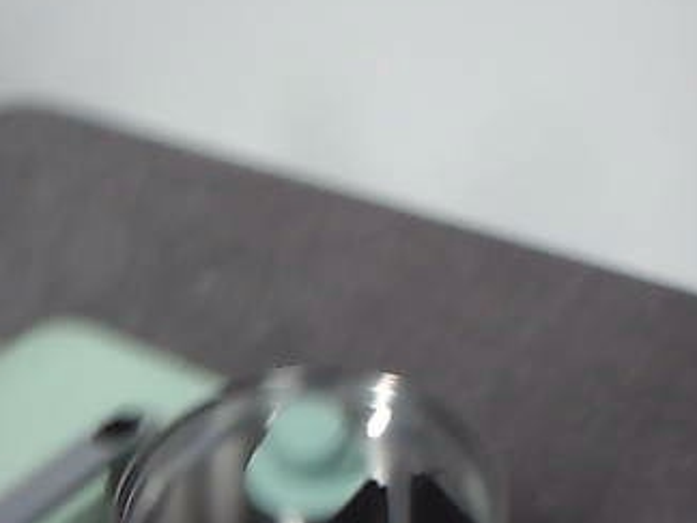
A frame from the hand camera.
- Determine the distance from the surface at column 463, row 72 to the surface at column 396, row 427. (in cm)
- About 46.5 centimeters, straight-line.
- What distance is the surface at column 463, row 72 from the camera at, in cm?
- 81.8 centimeters from the camera.
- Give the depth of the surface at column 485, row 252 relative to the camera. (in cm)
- I'd say 83.7 centimeters.
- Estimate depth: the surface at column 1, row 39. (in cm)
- The depth is 107.7 centimeters.
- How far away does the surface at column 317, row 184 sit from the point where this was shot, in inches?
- Somewhere near 37.3 inches.
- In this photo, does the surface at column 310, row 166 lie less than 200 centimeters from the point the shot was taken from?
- Yes
